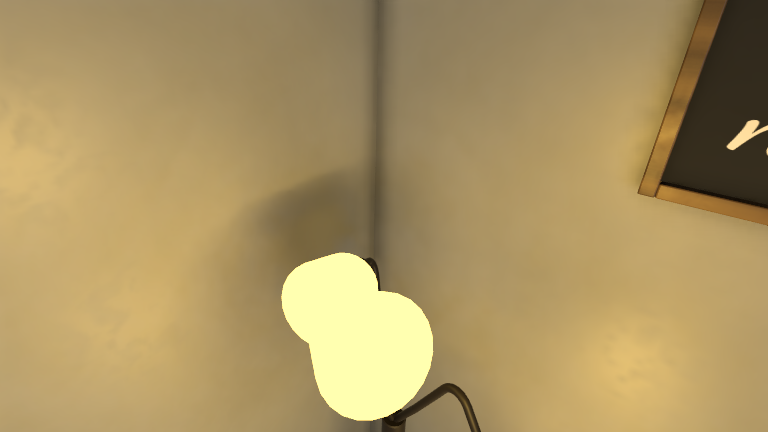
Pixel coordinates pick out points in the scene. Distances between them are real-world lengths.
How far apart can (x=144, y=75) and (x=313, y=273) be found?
0.881ft

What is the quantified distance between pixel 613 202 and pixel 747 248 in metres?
0.139

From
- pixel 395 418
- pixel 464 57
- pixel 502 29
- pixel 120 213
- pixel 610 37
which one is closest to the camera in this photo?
pixel 120 213

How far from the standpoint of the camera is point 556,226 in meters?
0.574

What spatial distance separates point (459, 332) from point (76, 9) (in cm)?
69.6

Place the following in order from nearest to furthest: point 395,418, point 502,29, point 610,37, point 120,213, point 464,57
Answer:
1. point 120,213
2. point 610,37
3. point 502,29
4. point 464,57
5. point 395,418

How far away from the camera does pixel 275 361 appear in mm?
682

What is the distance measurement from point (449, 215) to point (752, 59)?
40.6 centimetres

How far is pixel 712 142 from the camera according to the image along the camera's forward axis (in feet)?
1.397

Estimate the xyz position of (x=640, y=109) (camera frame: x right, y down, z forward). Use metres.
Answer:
(0.292, -0.121, 0.465)

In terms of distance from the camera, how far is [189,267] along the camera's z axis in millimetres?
495

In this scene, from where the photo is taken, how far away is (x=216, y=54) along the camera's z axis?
0.442 meters

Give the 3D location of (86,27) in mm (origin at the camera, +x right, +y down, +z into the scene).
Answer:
(-251, -159, 345)

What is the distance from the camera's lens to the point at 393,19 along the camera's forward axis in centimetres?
61.4

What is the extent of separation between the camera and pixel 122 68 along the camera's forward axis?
1.230 ft

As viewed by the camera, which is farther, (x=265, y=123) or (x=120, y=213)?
(x=265, y=123)

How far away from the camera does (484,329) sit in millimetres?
721

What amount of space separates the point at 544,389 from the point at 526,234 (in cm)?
28.3

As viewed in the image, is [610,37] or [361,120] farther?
[361,120]

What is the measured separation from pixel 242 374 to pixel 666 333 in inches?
23.65

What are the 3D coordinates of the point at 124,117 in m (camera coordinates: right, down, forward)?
(-0.247, -0.094, 0.389)

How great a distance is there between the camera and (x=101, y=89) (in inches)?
14.44
